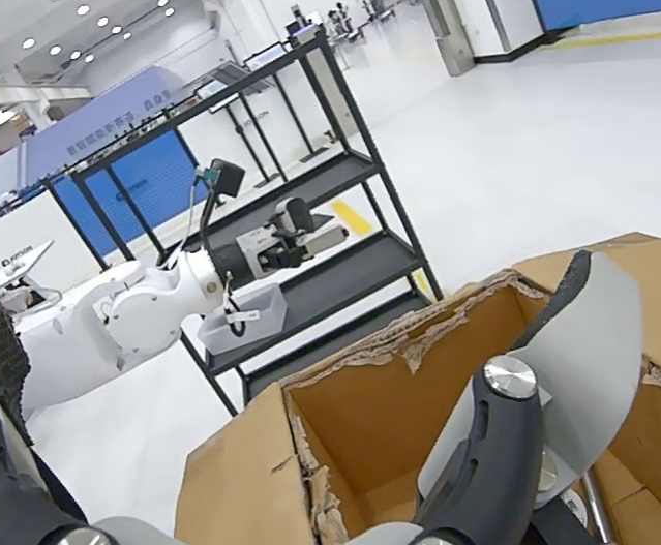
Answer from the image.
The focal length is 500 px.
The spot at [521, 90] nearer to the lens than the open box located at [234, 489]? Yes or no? no
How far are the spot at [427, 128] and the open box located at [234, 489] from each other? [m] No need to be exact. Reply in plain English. approx 4.0 m
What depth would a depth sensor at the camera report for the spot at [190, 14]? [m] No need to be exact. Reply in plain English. The spot at [190, 14] sits about 5.7 m away.
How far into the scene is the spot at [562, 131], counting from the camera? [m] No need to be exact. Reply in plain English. Looks like 2.8 m.
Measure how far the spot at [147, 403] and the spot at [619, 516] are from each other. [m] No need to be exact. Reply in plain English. Estimated: 2.3 m.
